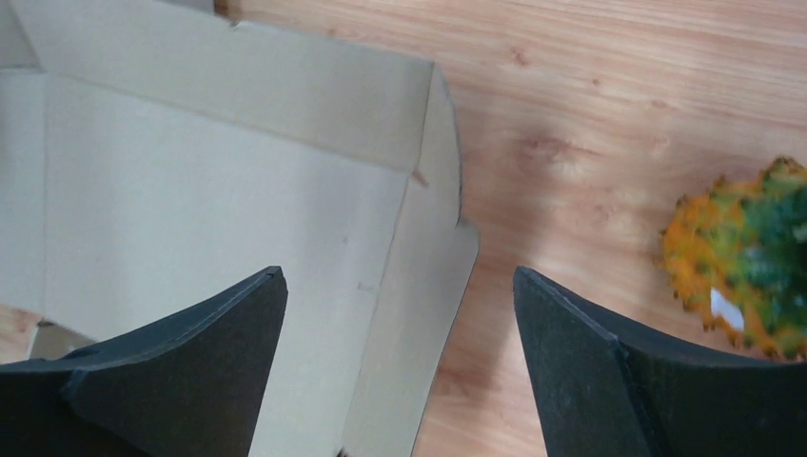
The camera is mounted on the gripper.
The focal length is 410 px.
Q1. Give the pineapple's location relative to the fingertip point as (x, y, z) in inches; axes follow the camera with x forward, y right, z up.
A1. (1.6, 6.5, 0.6)

